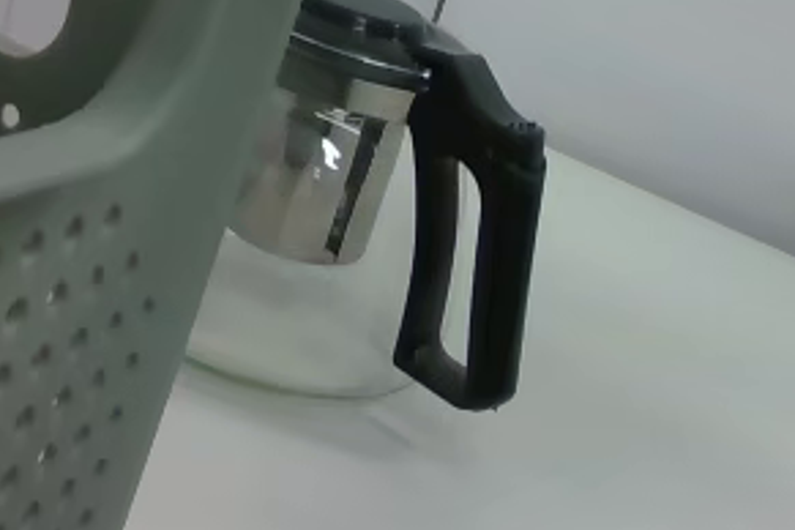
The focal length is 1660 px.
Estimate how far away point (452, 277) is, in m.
0.574
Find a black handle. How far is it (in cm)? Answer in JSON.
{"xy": [468, 124], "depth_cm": 49.3}
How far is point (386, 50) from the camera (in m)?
0.497
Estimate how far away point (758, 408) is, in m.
0.652
